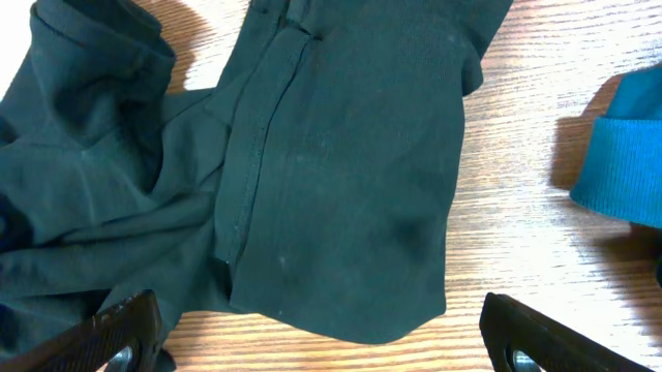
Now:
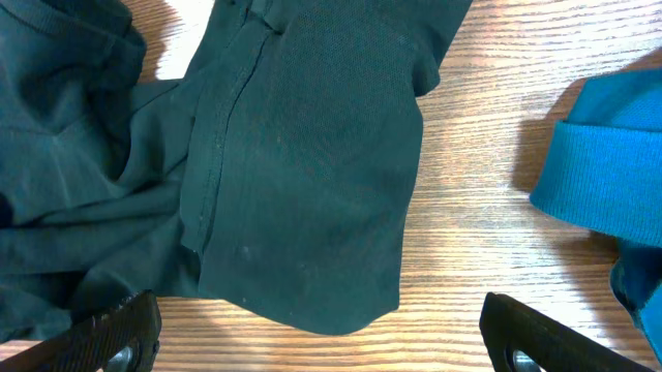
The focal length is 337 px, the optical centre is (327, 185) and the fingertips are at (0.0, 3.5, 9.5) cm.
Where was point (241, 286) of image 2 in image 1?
[276, 297]
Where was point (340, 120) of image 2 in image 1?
[388, 121]
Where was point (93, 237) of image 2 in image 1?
[120, 253]
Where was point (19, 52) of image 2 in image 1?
[54, 63]
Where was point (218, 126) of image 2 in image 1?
[257, 133]
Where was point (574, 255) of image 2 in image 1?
[615, 252]
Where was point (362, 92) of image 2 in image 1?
[411, 92]
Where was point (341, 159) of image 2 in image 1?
[387, 161]
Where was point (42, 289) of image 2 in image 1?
[64, 311]
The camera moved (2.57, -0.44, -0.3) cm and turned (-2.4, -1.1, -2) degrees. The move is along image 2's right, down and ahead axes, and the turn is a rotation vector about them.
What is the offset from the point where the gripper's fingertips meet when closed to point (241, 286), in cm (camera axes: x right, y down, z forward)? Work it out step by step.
Match in image 1: (276, 297)
Lens distortion: small
Corrected for the turn = (276, 297) rotated by (2.4, 1.1, 2) degrees = (280, 280)
Shift in x = 280 - 241 = 39 px
Pixels from centre = 280 - 327 = -47 px
Depth = (focal length * move right - pixels from centre * move ahead) / shift = (337 * 2.57 - (-47) * (-0.3)) / 39 = (866.09 - 14.1) / 39 = 851.99 / 39 = 21.8 cm
Right of the camera = (x - centre x) * depth / focal length = (241 - 327) * 21.8 / 337 = -5.6 cm
Down from the camera = (y - centre y) * depth / focal length = (286 - 185) * 21.8 / 337 = 6.5 cm
From the fingertips = (right, down, depth) - fingertips = (-5.6, 6.5, 21.8) - (0.0, 3.5, 9.5) = (-5.6, 3.0, 12.3) cm
Between the fingers? no
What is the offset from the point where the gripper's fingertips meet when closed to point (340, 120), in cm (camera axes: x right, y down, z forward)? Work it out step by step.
Match in image 1: (388, 121)
Lens distortion: small
Corrected for the turn = (388, 121) rotated by (2.4, 1.1, 2) degrees = (398, 108)
Shift in x = 398 - 340 = 58 px
Pixels from centre = 398 - 327 = 71 px
Depth = (focal length * move right - pixels from centre * move ahead) / shift = (337 * 2.57 - 71 * (-0.3)) / 58 = (866.09 - (-21.3)) / 58 = 887.39 / 58 = 15.3 cm
Right of the camera = (x - centre x) * depth / focal length = (340 - 327) * 15.3 / 337 = 0.6 cm
Down from the camera = (y - centre y) * depth / focal length = (120 - 185) * 15.3 / 337 = -3.0 cm
From the fingertips = (right, down, depth) - fingertips = (0.6, -3.0, 15.3) - (0.0, 3.5, 9.5) = (0.6, -6.5, 5.8) cm
Between the fingers? no
